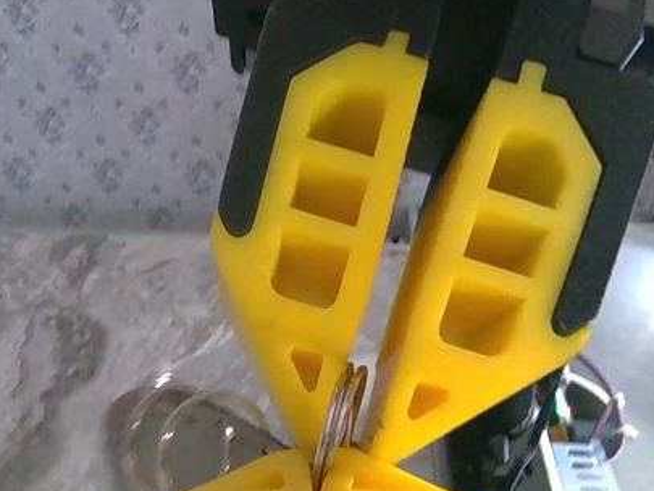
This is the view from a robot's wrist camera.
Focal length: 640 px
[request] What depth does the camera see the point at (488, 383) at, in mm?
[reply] 94 mm, roughly.
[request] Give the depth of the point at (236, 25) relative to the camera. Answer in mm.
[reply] I'd say 133 mm.
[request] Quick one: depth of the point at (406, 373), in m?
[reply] It's 0.093 m away.
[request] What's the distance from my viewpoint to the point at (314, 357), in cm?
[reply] Roughly 9.5 cm from the viewpoint.
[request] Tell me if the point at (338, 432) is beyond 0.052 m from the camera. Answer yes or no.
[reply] yes
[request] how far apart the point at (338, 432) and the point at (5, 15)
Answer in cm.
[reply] I get 73.0 cm.
